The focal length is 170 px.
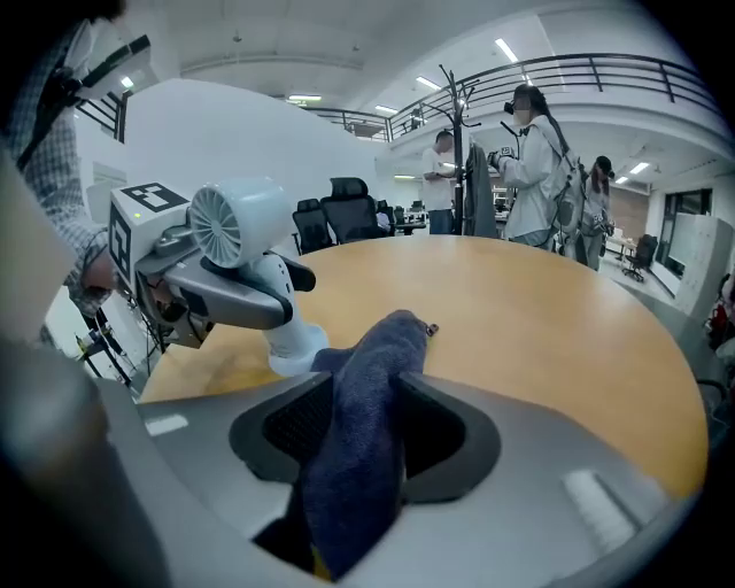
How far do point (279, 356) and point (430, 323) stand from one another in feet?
0.562

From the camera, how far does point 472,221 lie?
85.4cm

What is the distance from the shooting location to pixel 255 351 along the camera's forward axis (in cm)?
18.7

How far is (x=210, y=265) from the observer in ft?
0.336

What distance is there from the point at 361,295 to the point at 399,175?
18.023 feet

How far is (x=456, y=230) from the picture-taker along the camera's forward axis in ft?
3.150

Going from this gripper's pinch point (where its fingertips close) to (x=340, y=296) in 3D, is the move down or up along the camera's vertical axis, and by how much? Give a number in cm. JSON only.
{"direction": "up", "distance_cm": 4.0}

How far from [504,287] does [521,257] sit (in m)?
0.232

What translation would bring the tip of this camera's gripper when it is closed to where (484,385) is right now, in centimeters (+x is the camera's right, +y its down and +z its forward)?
(10.5, 2.7, 1.1)

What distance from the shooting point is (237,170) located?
5.117 ft

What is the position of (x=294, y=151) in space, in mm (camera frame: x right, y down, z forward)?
(-964, -1873, 1873)

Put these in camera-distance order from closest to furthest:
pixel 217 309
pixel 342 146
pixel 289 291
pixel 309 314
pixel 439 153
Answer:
pixel 217 309 < pixel 289 291 < pixel 309 314 < pixel 439 153 < pixel 342 146

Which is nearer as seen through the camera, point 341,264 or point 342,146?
point 341,264

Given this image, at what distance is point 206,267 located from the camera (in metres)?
0.102

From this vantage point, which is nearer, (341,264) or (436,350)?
(436,350)

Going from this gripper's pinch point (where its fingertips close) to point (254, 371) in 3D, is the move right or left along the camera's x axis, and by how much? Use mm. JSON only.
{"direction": "left", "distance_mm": 114}

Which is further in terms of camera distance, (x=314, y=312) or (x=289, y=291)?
(x=314, y=312)

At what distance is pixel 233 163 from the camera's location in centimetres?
150.5

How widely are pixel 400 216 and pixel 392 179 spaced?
1.119 meters

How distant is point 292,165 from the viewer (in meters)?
1.928

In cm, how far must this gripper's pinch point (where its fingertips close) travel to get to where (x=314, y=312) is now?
17.1

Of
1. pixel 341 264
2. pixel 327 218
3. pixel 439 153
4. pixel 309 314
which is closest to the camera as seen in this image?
pixel 309 314

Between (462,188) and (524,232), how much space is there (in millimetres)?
422

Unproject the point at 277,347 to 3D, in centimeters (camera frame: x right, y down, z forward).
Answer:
(-8.1, 5.3, 14.3)

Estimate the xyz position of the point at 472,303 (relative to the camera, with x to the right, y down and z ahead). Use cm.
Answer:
(15.3, 2.0, 22.6)

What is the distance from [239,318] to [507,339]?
245 millimetres

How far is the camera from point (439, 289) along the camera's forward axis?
0.277 metres
